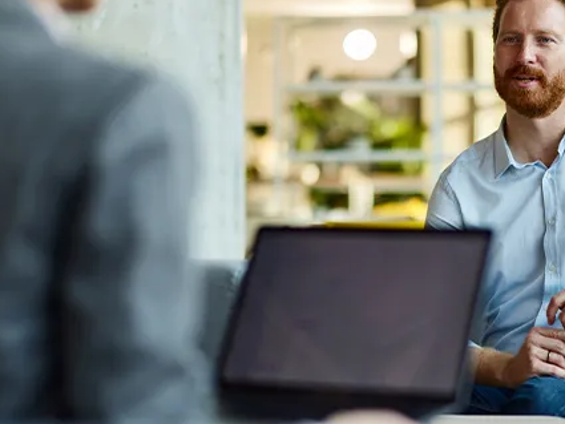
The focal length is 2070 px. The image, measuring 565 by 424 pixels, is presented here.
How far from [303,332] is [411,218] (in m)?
9.00

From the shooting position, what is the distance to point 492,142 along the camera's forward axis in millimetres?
4682

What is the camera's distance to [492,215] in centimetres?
449

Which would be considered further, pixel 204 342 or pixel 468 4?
pixel 468 4

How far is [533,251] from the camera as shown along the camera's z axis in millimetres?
4408

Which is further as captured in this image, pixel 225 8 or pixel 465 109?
pixel 465 109

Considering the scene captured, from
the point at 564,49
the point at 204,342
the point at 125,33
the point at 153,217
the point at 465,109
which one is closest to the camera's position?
the point at 153,217

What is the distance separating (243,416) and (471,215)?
2543mm

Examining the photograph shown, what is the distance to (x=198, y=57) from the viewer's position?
6.05m

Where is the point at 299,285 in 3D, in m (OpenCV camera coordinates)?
(0.02, 0.07, 2.05)

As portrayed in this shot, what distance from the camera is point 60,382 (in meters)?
1.38

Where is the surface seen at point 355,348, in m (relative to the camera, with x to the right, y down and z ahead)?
(0.07, 0.13, 1.96)

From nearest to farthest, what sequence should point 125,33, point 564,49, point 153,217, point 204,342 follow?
point 153,217 < point 204,342 < point 564,49 < point 125,33

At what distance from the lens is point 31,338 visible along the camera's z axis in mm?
1354

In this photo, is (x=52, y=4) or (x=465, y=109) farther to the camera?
(x=465, y=109)

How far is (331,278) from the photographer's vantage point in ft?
6.65

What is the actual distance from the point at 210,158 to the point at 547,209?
1746 millimetres

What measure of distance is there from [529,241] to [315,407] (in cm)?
254

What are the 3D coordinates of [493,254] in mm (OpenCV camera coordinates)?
(448, 90, 4384)

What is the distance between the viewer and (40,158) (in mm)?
1305

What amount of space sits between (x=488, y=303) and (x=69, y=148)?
3.18m

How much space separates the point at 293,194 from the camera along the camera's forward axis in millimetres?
19644

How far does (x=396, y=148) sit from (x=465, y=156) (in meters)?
8.55
